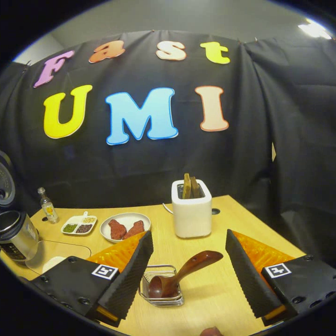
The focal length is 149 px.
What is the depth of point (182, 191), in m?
0.508
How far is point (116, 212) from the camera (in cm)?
65.1
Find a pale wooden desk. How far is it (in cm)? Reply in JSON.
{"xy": [262, 224], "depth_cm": 47.6}
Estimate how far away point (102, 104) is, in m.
0.613
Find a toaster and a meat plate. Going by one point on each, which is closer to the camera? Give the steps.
Toaster: pixel (191, 214), depth ≈ 43.5 cm
Meat plate: pixel (124, 227), depth ≈ 50.2 cm
Comparison: 43.5 < 50.2
Closer: toaster
